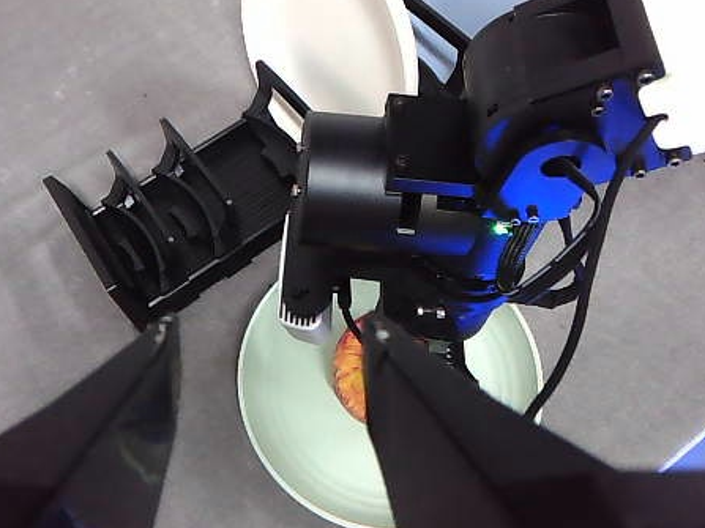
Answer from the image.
<question>gripper pushed 100mm where it points... still short of the plate at (311, 445)? Answer yes or no.</question>
<answer>Yes</answer>
<question>Is the gripper currently to the right of the plate at (311, 445), so that it must move left? Answer yes or no.</question>
<answer>No</answer>
<question>Looking at the wrist feed, should the fingers be moved up or down to point at the plate at (311, 445)?</question>
<answer>down</answer>
